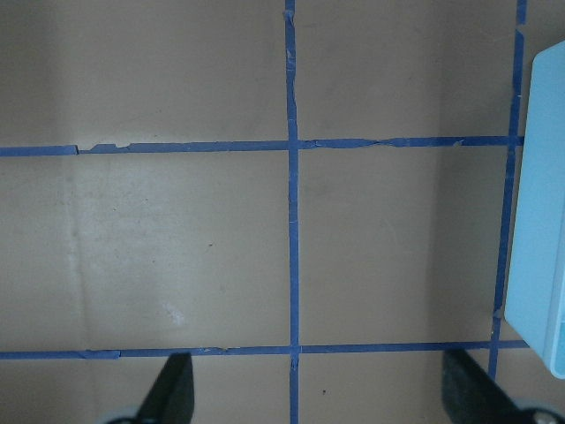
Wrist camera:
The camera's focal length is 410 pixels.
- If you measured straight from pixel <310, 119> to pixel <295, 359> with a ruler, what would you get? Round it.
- 28 cm
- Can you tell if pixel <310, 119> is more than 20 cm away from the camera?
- yes
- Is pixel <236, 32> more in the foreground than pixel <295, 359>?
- yes
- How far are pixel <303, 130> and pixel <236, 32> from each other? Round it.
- 12 cm
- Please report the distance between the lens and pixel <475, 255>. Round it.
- 47 cm
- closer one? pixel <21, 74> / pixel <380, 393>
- pixel <21, 74>
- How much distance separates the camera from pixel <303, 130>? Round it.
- 44 cm
